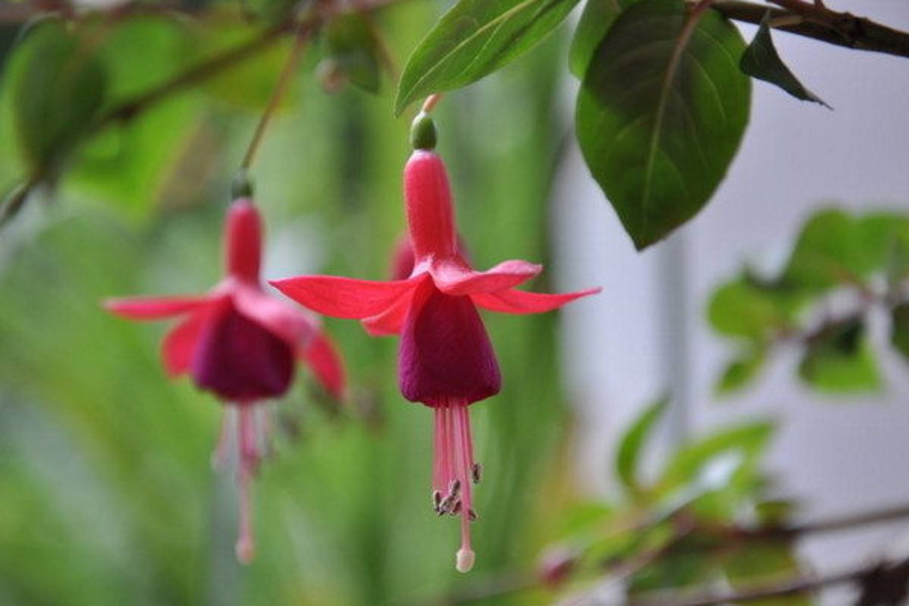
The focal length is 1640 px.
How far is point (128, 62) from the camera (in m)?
0.358
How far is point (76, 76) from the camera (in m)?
0.326
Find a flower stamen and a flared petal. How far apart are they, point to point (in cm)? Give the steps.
Flower stamen: at (455, 470), depth ≈ 24.8 cm
Flared petal: at (346, 294), depth ≈ 22.7 cm
Gap in the image plane ≈ 3.0 cm
Depth gap = 24.8 − 22.7 = 2.1 cm
Distance = √(gap in the image plane² + depth gap²) = √(3.0² + 2.1²) = 3.7 cm
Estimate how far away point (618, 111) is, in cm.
23.3
